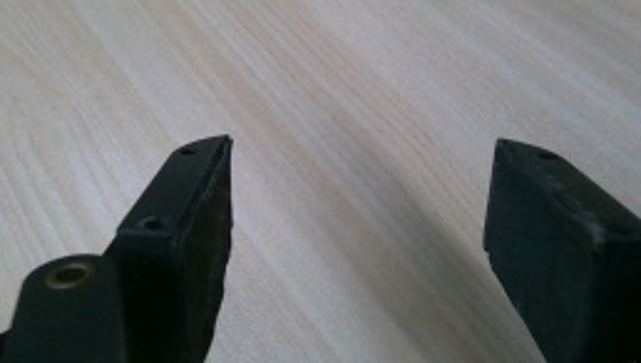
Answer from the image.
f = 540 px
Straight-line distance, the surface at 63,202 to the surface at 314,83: 8.7 centimeters.
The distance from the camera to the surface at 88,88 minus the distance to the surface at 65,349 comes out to 12.2 centimeters.
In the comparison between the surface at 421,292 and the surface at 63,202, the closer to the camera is the surface at 421,292.
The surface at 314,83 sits 15.9 centimeters from the camera.
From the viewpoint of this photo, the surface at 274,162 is 15.6 centimeters away.
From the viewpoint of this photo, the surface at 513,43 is 14.8 centimeters away.
